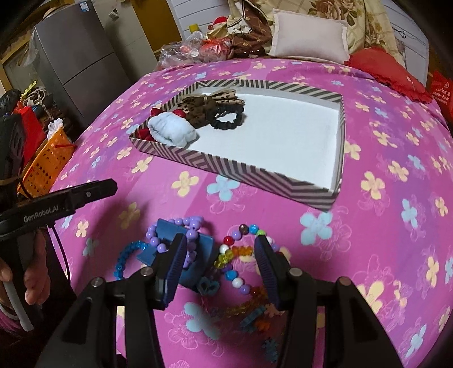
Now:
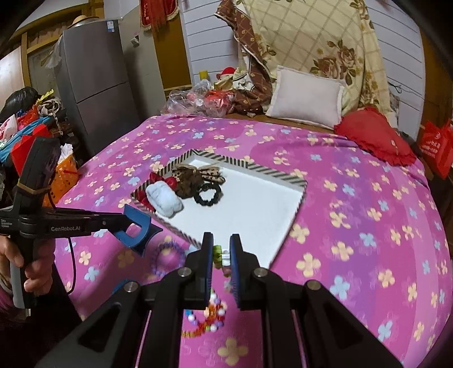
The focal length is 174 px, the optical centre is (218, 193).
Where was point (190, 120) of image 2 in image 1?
[188, 68]
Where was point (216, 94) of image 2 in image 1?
[211, 42]
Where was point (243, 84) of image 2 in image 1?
[239, 29]
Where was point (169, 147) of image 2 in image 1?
[169, 92]
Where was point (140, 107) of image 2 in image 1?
[131, 74]
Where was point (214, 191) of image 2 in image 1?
[234, 114]
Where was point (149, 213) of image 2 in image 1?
[155, 147]
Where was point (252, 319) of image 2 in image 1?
[328, 267]
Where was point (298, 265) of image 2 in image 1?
[362, 185]
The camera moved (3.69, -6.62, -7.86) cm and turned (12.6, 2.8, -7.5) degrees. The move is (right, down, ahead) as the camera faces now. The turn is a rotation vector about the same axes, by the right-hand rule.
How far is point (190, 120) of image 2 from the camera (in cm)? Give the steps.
In image 1: (188, 68)
Lens distortion: too large to triangulate
Depth by eye ≈ 83.3 cm
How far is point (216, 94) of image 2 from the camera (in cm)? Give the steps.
In image 1: (211, 42)
Lens distortion: too large to triangulate
Depth by eye ≈ 93.9 cm
